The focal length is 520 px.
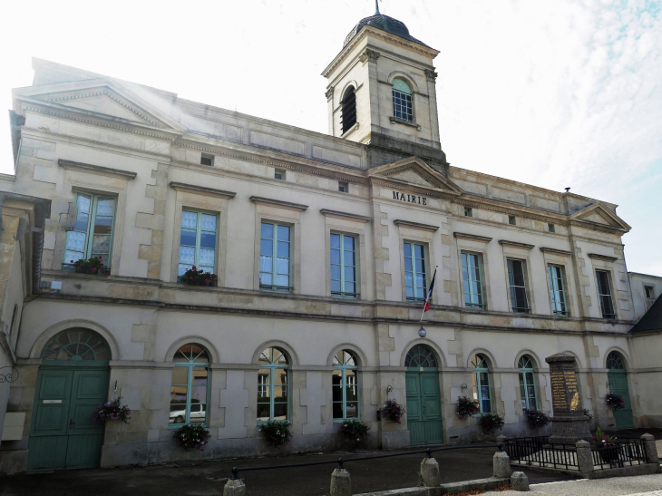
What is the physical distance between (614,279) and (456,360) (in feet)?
31.6

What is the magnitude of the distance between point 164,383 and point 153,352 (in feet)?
2.51

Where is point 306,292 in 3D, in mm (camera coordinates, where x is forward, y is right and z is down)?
(14500, -698, 1244)

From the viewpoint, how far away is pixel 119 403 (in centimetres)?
1117

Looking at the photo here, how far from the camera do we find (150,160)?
13.1 metres

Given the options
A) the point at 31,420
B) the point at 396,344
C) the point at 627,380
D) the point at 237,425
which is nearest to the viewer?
the point at 31,420

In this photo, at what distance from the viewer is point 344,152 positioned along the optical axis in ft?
54.0

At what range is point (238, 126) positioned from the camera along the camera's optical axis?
14742mm

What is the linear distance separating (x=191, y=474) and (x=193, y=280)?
4577mm

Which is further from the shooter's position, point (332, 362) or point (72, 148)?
point (332, 362)

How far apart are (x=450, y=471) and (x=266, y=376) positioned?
5.14 meters

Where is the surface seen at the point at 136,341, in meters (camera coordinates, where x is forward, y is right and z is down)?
(11.81, -4.44, 2.13)

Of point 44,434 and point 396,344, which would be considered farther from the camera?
point 396,344

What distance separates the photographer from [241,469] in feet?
22.4

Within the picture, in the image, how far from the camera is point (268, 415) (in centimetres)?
1327

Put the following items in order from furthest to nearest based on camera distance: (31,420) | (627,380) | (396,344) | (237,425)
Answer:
(627,380) > (396,344) > (237,425) > (31,420)

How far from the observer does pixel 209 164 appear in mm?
14109

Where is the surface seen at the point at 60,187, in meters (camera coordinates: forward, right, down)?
(11.90, -6.22, -1.40)

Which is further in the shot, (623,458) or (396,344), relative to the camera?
(396,344)

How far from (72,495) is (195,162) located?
8299 mm

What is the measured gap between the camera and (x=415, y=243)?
1694 cm

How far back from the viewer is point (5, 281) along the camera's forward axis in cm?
689

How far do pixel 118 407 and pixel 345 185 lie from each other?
29.3 feet
